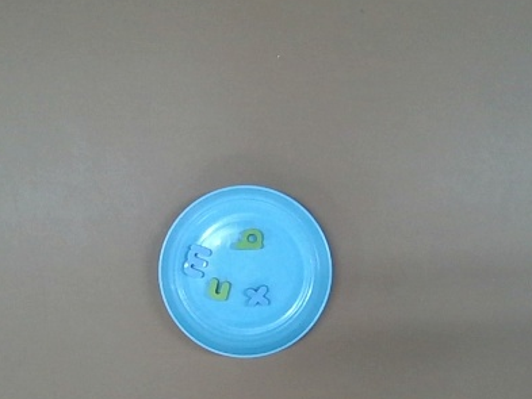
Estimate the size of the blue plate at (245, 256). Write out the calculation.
Real size ≈ 19.8 cm
Edges: (245, 185), (245, 356)
Apparent size = 356 - 185 = 171 px
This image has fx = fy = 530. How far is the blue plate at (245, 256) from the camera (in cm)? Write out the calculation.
Depth = focal length × real size / apparent size = 530 × 19.8 / 171 = 61.4 cm
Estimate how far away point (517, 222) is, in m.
0.632
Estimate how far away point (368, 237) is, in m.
0.630
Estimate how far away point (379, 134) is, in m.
0.620
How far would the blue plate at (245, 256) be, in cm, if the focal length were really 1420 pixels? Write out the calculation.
Depth = focal length × real size / apparent size = 1420 × 19.8 / 171 = 164.4 cm
